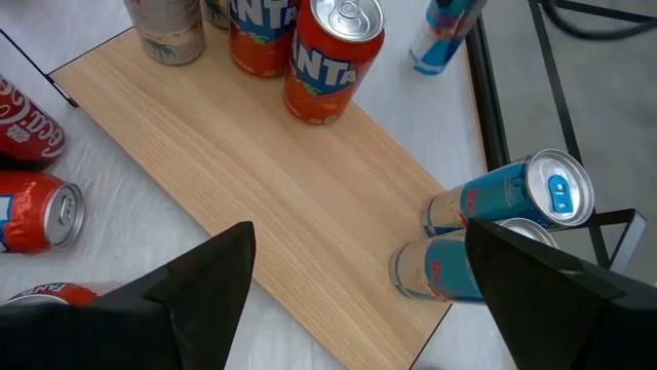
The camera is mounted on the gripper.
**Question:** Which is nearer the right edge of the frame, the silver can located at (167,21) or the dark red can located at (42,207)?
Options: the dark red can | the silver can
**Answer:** the silver can

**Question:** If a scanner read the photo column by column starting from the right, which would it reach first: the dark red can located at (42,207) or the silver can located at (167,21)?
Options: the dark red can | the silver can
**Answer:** the silver can

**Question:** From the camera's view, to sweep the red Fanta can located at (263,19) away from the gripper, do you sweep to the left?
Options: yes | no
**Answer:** yes

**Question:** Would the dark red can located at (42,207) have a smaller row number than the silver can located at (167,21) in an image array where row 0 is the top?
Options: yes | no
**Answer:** no

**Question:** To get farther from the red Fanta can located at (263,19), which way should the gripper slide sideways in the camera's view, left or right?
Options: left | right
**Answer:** right

